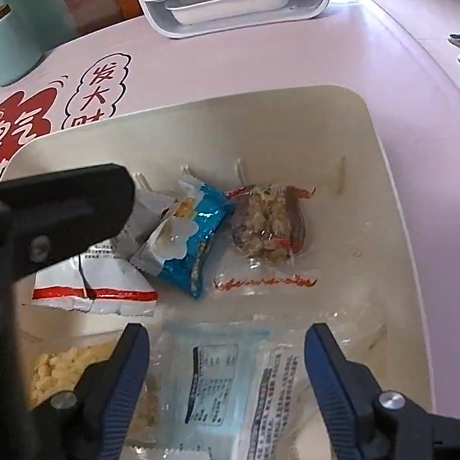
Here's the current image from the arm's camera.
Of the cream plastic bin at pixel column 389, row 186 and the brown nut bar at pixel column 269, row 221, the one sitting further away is the brown nut bar.
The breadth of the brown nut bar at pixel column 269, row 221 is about 2 in.
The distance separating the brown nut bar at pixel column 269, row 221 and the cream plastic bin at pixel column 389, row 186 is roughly 3 in.
